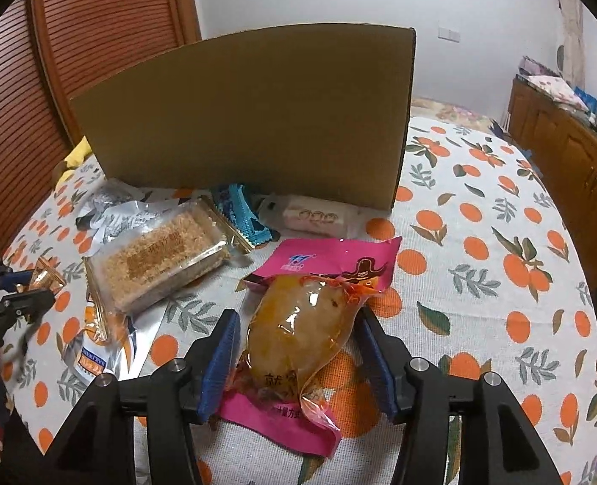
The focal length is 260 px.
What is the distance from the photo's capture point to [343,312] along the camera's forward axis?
101 millimetres

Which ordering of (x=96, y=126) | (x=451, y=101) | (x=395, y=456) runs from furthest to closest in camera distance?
1. (x=451, y=101)
2. (x=96, y=126)
3. (x=395, y=456)

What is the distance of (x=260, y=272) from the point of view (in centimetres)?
13.6

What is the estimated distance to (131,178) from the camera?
0.752 feet

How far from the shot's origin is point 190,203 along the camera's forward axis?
0.540 ft

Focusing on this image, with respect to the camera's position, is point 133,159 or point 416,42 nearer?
point 133,159

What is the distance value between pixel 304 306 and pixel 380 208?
11.1 centimetres

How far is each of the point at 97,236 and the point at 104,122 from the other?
0.11 m

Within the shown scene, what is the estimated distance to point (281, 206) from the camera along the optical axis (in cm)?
19.0

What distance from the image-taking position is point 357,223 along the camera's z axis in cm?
17.4

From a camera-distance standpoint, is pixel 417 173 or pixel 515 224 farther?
pixel 417 173

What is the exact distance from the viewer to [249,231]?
0.17 meters

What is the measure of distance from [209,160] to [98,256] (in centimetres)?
10.9

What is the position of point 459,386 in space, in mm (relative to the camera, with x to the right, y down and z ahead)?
(52, 46, 62)

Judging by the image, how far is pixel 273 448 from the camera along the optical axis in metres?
0.09

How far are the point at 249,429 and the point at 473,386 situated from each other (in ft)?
0.30

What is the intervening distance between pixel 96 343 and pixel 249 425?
9.8 centimetres

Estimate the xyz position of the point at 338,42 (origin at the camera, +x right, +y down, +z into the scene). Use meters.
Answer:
(0.020, -0.100, 0.101)

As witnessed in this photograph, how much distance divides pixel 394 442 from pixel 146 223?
0.19 metres

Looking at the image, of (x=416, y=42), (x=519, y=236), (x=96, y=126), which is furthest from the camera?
(x=416, y=42)

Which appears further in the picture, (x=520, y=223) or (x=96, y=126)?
(x=96, y=126)

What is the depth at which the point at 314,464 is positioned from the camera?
0.08 meters

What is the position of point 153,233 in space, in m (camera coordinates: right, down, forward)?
(-0.092, -0.006, 0.147)
